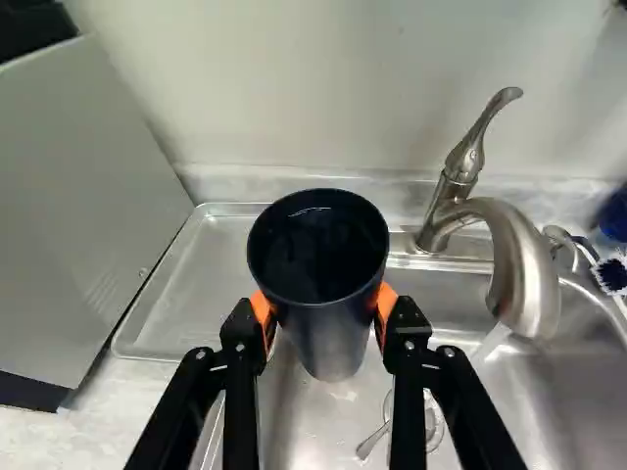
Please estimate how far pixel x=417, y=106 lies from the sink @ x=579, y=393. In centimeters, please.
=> It's about 56.2 cm.
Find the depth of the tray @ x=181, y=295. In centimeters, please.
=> 39.9 cm or so.
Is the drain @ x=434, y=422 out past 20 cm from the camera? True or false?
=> True
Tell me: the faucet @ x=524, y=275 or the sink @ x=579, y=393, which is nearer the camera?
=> The faucet is the nearer one.
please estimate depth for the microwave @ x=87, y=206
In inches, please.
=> Maybe 11.4 in.
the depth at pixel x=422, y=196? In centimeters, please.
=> About 45.7 cm from the camera.
